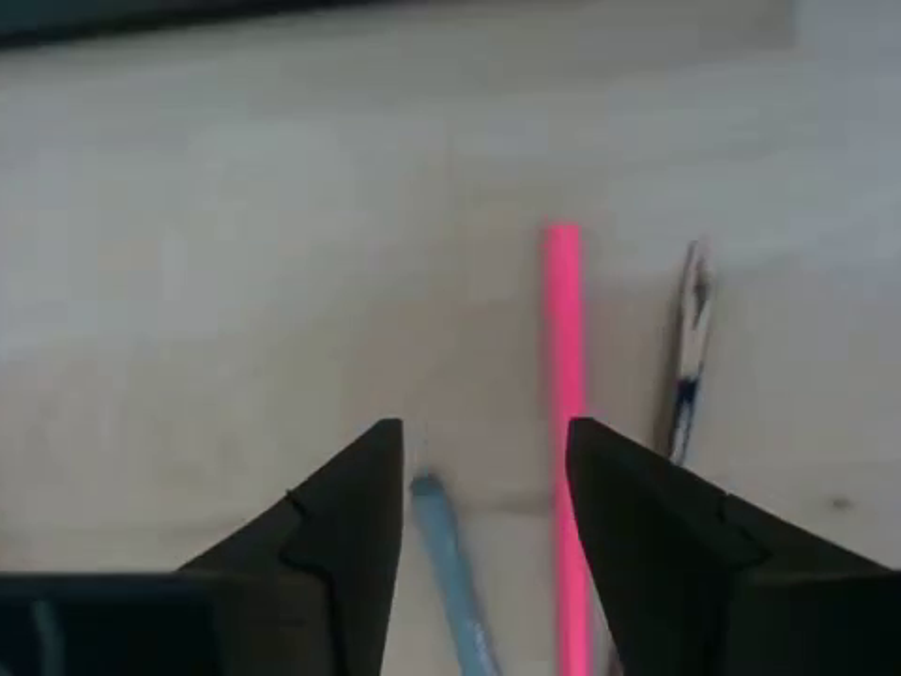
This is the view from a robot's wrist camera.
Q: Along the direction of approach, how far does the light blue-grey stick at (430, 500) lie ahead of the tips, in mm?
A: Estimated 28 mm.
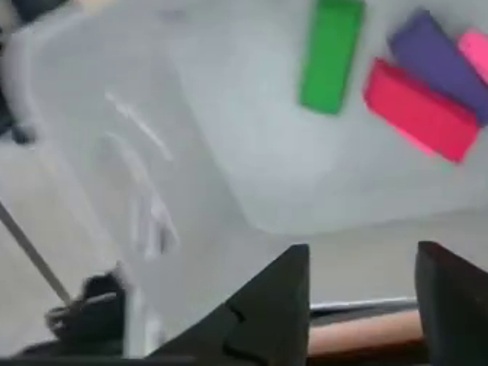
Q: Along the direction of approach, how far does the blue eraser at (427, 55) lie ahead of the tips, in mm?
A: Estimated 87 mm.
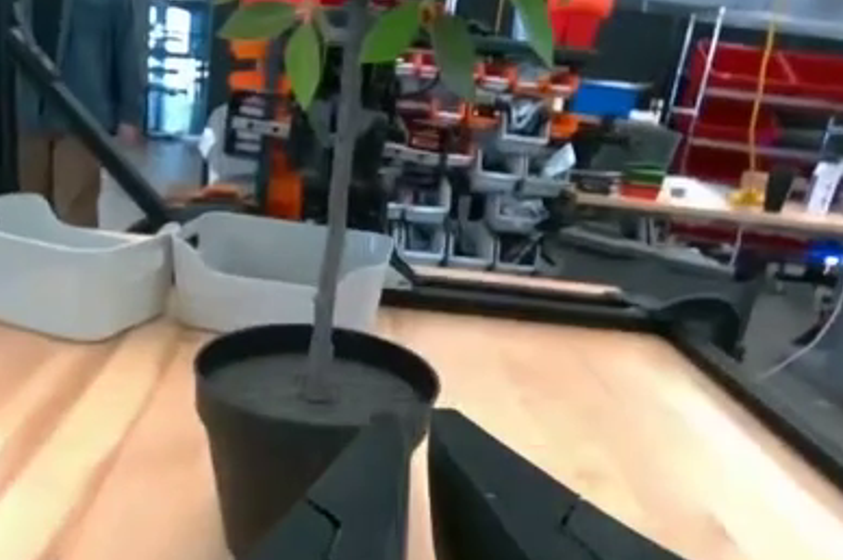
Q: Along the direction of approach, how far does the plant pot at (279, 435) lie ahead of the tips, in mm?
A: Estimated 161 mm.
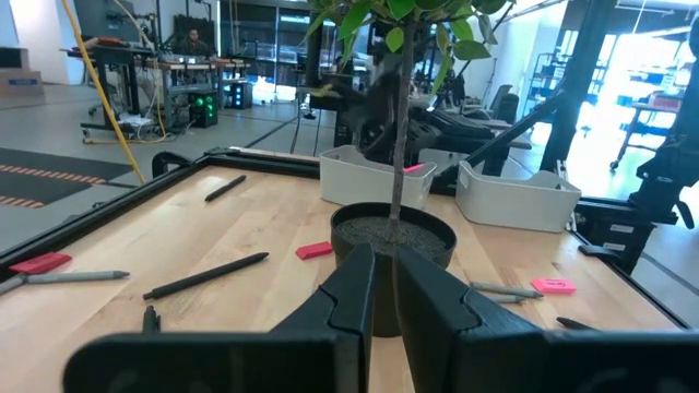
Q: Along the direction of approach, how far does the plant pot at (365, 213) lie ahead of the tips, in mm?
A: Estimated 268 mm.
